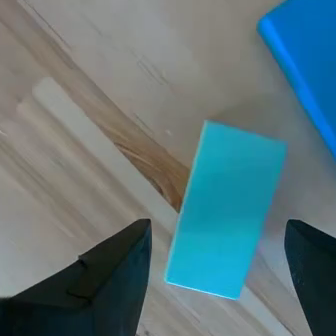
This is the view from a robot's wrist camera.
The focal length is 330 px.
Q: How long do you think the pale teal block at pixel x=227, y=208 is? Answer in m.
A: I'd say 0.058 metres.
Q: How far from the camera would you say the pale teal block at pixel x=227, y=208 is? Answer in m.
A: About 0.110 metres.
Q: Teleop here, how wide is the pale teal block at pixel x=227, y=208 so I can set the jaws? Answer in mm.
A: Maybe 29 millimetres.
